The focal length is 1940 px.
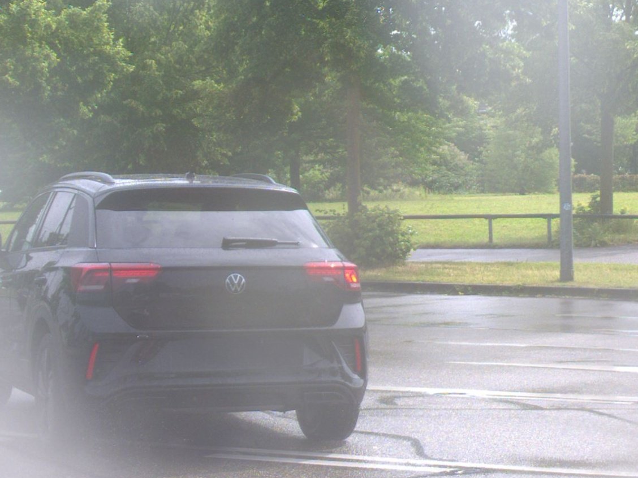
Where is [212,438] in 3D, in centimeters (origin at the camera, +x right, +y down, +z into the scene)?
(-54, 100, 984)

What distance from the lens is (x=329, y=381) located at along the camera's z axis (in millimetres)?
10056

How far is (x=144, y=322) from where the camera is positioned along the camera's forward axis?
387 inches

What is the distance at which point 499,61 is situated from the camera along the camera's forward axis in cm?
3153

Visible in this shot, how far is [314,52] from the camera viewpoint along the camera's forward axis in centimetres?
3227

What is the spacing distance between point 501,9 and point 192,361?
22.1 m

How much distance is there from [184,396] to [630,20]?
100ft

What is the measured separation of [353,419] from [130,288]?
1399 mm

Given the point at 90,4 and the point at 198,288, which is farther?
the point at 90,4

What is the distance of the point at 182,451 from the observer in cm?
979

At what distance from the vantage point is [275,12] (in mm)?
32518

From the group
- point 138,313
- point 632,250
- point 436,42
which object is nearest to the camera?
point 138,313

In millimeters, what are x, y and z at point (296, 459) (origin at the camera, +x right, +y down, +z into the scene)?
(-121, 1141, 10139)

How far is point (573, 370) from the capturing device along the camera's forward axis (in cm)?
1559

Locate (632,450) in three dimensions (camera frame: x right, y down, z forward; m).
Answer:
(1.81, 1.21, 11.20)

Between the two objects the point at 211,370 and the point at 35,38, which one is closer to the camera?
the point at 211,370

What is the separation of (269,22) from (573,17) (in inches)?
209

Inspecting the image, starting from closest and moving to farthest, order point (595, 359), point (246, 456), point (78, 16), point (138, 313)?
point (138, 313)
point (246, 456)
point (595, 359)
point (78, 16)

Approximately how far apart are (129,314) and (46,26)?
2790 cm

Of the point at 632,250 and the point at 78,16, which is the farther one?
the point at 78,16

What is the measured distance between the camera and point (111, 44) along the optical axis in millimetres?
38557

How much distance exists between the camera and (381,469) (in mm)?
10169

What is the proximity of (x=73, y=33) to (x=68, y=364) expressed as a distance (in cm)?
2854
